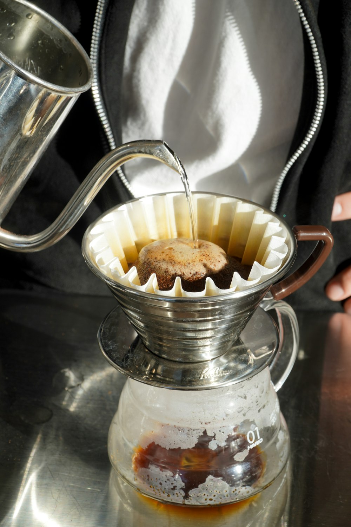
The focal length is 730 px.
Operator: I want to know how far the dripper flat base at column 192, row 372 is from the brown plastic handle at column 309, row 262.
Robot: Approximately 9.0 cm.
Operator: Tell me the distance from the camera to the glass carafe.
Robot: Approximately 39.5 cm.
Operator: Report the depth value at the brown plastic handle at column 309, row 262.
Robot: Approximately 40.9 cm.
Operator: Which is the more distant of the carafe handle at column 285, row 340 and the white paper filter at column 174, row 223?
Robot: The carafe handle.
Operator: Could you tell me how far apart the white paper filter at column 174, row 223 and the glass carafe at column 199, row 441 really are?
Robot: Approximately 12.8 cm.
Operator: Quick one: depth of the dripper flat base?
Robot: Approximately 38.8 cm.
